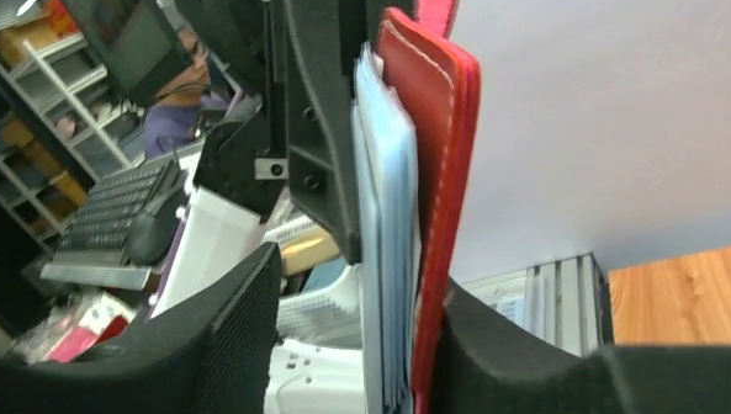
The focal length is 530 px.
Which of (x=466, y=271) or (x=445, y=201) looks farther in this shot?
(x=466, y=271)

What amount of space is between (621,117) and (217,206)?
47.0 cm

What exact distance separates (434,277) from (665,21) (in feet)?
1.85

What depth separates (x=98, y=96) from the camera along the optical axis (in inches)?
155.79

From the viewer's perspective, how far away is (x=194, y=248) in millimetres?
386

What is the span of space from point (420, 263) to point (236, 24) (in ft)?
0.80

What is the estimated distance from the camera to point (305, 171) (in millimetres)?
218

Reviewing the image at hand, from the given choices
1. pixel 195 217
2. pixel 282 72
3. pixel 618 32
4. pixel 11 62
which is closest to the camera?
pixel 282 72

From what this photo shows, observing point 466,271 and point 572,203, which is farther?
point 466,271

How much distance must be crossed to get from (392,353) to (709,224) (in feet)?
2.21

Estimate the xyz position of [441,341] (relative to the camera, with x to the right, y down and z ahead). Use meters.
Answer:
(0.013, 0.023, 0.091)

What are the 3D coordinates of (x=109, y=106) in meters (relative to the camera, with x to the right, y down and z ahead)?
(-1.964, -0.772, 4.011)

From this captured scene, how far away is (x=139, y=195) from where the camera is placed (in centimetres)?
65.2

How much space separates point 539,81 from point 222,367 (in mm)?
581

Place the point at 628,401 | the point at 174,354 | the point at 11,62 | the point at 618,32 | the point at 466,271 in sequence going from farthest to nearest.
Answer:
the point at 11,62 → the point at 466,271 → the point at 618,32 → the point at 174,354 → the point at 628,401

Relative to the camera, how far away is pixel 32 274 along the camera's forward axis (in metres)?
3.83

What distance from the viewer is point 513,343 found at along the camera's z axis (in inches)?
3.15

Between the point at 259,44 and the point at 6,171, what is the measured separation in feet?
13.62

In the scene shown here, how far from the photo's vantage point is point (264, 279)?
0.432ft

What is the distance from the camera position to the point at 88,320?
10.447ft

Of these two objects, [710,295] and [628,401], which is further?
[710,295]

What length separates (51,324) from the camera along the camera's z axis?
3.32m

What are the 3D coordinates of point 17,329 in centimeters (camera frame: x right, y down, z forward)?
(-229.7, 80.9, 349.8)
